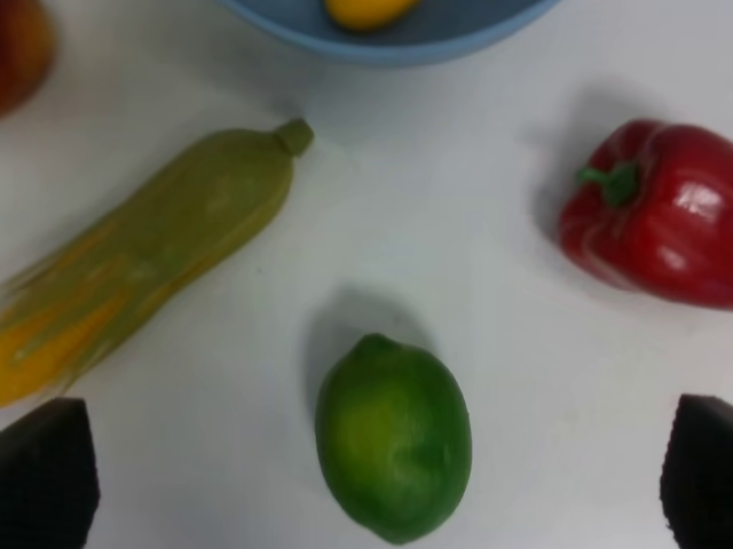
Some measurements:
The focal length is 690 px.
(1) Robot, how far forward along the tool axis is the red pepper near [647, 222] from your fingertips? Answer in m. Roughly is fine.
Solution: 0.12 m forward.
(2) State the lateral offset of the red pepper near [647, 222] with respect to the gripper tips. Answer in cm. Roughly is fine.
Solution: Something like 9 cm right.
